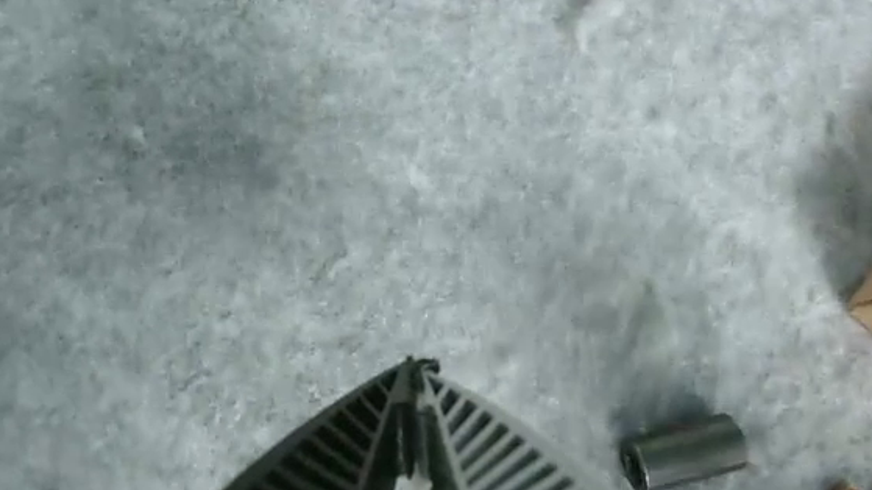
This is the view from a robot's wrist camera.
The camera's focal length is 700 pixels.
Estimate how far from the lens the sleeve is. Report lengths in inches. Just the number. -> 8.0
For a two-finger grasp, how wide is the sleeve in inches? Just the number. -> 0.6
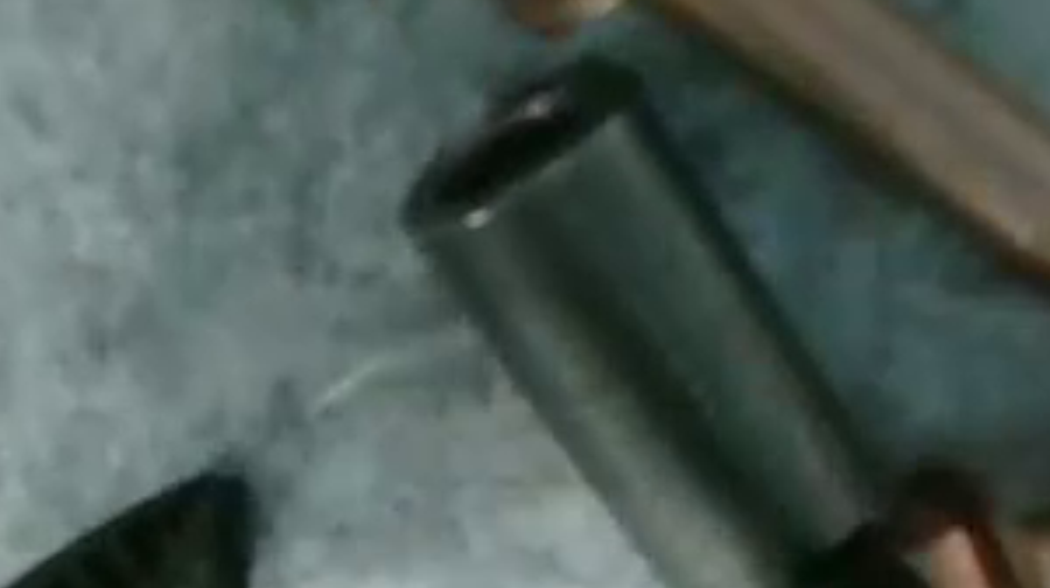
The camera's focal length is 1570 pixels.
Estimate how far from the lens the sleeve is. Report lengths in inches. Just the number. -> 4.3
